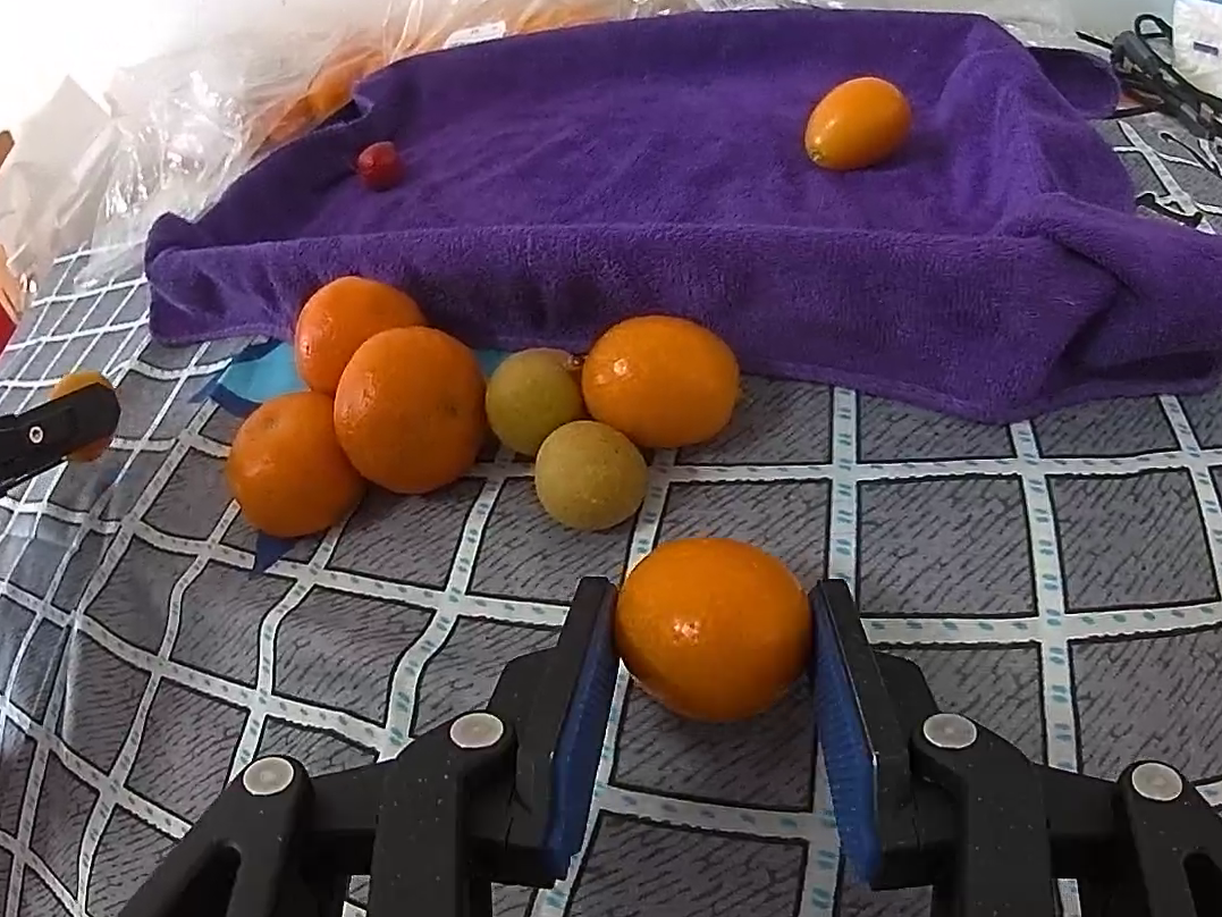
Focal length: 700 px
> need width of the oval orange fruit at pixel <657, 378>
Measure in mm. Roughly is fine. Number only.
36
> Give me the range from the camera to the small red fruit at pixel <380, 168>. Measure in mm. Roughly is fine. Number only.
281
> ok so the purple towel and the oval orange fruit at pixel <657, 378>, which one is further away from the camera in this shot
purple towel
